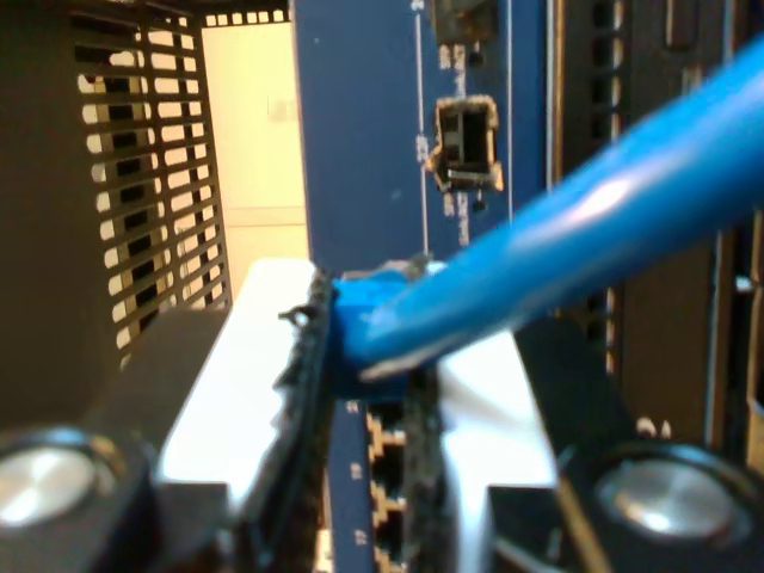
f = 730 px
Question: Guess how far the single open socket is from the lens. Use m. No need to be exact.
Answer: 0.13 m

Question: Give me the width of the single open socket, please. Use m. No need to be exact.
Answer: 0.01 m

